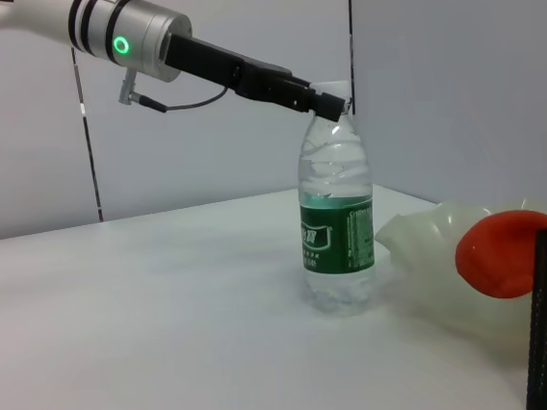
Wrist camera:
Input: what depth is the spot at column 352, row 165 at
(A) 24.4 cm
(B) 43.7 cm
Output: B
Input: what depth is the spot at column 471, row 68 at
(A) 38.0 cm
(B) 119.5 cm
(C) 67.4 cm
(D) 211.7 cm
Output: C
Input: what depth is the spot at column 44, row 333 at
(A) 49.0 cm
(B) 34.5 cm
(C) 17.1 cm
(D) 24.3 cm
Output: A
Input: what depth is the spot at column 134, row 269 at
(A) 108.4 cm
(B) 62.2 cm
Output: B
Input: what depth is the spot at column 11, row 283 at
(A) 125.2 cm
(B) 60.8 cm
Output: B
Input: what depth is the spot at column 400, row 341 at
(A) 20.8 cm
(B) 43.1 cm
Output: B
